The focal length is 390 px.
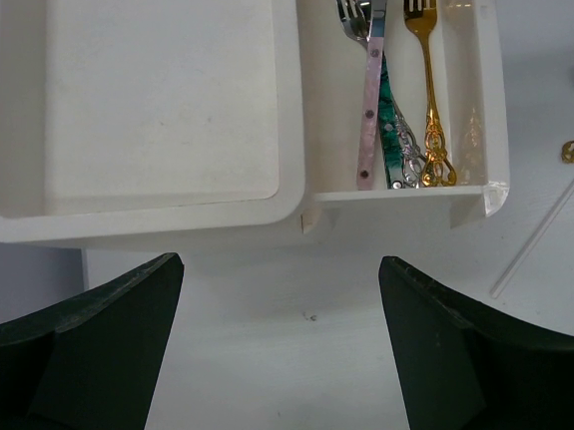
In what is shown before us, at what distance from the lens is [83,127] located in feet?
0.871

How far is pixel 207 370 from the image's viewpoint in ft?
1.543

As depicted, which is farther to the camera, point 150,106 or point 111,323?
point 150,106

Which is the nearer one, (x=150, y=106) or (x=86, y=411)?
(x=86, y=411)

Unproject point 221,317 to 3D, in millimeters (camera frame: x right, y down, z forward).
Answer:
(-80, 126, 476)

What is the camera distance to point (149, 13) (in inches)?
10.62

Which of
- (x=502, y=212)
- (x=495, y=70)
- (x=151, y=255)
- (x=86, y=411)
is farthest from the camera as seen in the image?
(x=151, y=255)

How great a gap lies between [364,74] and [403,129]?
0.189 feet

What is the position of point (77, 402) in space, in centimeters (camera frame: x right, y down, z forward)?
(-4.4, 3.9, 8.1)

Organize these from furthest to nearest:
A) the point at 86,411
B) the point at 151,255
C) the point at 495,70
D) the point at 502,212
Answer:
1. the point at 151,255
2. the point at 502,212
3. the point at 495,70
4. the point at 86,411

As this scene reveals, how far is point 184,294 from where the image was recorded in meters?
0.489

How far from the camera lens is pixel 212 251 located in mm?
488

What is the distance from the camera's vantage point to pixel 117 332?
99 millimetres

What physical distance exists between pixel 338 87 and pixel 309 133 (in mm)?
45

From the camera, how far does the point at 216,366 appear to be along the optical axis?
469mm

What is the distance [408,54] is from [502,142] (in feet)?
0.389

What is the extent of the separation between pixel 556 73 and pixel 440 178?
11.26 inches

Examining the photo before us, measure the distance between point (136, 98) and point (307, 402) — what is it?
1.209ft

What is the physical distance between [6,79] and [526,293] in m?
0.505

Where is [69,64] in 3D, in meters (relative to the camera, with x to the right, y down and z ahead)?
(-0.152, -0.105, 0.274)

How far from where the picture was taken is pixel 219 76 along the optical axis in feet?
0.834

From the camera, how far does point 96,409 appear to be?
0.291ft

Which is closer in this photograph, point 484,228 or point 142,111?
point 142,111
